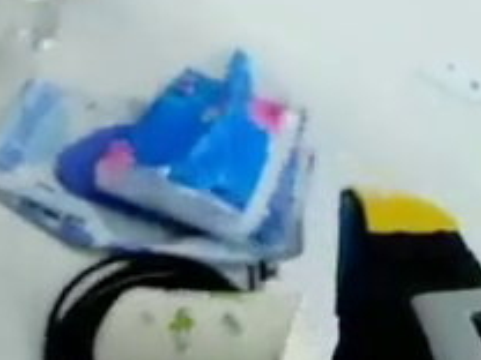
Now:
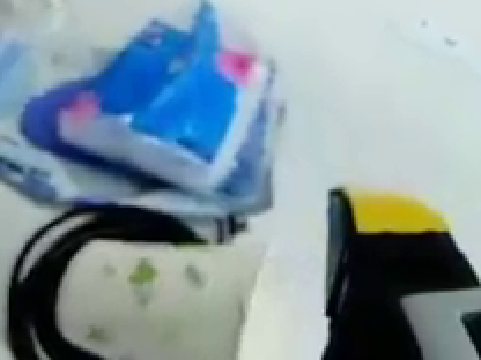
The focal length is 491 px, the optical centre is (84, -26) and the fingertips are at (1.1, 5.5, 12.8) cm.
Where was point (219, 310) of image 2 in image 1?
[254, 356]
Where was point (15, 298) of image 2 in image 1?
[51, 342]
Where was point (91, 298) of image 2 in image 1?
[129, 344]
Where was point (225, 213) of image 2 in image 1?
[256, 259]
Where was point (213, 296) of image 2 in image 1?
[249, 343]
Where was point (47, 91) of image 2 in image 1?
[81, 138]
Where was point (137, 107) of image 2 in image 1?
[173, 157]
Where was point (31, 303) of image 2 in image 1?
[67, 347]
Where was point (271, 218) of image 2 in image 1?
[300, 263]
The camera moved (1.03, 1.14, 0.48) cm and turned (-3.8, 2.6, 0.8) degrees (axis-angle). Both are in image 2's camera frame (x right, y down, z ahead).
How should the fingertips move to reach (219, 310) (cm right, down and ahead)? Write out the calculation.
Match in image 1: (254, 356)
Lens distortion: too large to triangulate
Depth by eye: about 12.8 cm
Right of the camera: about 4.4 cm
Down from the camera: about 11.0 cm
From the fingertips = (right, down, depth) - fingertips = (4.4, 11.0, 12.8) - (1.1, 5.5, 12.8) = (3.3, 5.5, 0.0) cm
If I closed now, would that point be between the fingertips? no
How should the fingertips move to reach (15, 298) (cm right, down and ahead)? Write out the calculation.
Match in image 1: (51, 342)
Lens distortion: too large to triangulate
Depth by eye: about 19.5 cm
Right of the camera: about -3.3 cm
Down from the camera: about 15.5 cm
From the fingertips = (right, down, depth) - fingertips = (-3.3, 15.5, 19.5) - (1.1, 5.5, 12.8) = (-4.4, 10.0, 6.7) cm
If I closed now, would that point be between the fingertips? no
